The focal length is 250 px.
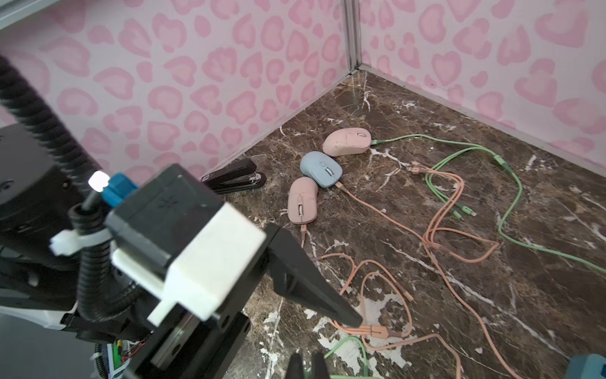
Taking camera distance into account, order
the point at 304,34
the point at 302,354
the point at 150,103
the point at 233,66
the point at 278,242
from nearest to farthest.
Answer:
the point at 278,242 → the point at 302,354 → the point at 150,103 → the point at 233,66 → the point at 304,34

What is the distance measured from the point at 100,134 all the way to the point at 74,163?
57.0cm

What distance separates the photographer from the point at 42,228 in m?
0.122

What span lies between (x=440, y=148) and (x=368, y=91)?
25.6 centimetres

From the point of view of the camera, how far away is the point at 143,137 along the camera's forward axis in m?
0.588

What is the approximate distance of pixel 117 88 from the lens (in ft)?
1.680

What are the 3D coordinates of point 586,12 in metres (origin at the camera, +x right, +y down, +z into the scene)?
(0.402, -0.233, 0.356)

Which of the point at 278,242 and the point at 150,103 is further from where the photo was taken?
the point at 150,103

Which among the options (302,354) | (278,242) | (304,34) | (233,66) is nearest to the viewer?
(278,242)

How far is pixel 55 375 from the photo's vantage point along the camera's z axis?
0.444 meters

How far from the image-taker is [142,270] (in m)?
0.091

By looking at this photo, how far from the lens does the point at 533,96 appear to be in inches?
18.08

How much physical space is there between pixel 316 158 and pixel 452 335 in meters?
0.366

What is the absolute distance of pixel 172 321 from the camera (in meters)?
0.135

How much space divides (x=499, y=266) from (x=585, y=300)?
3.72 inches

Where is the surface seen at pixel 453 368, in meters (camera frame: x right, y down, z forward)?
(0.195, 0.217, 0.317)

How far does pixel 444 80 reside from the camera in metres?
0.590

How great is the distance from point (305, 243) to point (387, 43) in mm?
544

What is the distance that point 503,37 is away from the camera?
451 mm

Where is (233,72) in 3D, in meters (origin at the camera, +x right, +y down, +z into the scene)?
(-0.173, -0.270, 0.625)

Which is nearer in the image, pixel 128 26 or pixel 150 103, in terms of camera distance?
pixel 128 26

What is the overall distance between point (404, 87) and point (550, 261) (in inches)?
18.21

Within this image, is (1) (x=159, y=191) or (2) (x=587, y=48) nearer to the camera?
(1) (x=159, y=191)
